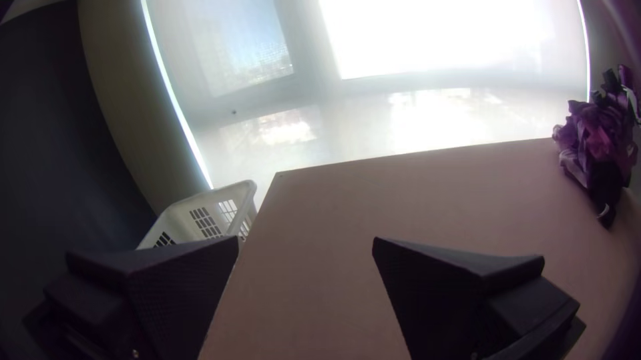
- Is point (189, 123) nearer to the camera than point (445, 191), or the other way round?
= point (445, 191)
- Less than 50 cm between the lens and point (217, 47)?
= No
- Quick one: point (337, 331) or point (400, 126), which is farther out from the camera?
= point (400, 126)
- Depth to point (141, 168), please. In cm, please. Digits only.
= 102.4
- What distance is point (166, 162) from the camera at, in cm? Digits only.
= 97.7
